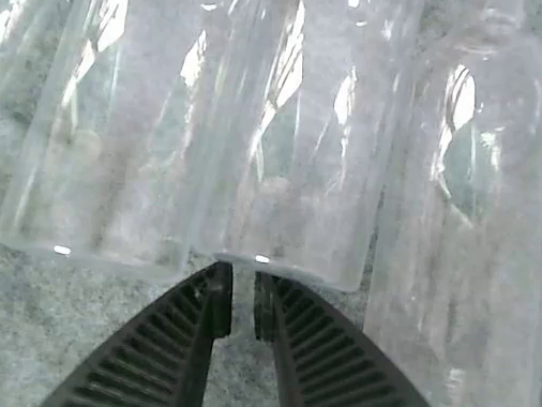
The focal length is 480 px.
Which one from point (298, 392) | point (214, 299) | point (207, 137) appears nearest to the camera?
point (298, 392)

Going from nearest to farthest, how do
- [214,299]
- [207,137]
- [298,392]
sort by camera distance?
1. [298,392]
2. [214,299]
3. [207,137]

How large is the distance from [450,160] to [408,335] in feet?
0.18

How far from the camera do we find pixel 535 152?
155 millimetres

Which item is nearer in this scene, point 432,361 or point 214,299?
point 214,299

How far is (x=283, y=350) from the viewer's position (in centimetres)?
10.1

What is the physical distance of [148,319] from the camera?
105mm

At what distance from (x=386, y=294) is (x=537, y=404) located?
0.190ft

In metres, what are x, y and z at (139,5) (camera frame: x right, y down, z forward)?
(-0.040, -0.060, 0.147)

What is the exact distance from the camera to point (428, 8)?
0.16 metres

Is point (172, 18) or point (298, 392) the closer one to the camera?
point (298, 392)

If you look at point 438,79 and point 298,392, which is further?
point 438,79

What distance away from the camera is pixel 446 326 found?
147 millimetres

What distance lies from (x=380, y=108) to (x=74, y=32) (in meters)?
0.10

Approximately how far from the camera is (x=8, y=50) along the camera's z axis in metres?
0.14

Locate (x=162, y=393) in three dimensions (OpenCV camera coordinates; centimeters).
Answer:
(-1.9, 3.4, 8.8)

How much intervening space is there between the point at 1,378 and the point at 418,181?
0.14 meters

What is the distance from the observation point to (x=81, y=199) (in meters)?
0.14

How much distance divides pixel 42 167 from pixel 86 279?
1.35 inches

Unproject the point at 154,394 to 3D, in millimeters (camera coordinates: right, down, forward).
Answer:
(-21, 34, 87)

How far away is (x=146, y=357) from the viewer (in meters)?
0.10

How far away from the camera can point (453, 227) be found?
150mm

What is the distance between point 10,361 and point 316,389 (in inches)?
3.75
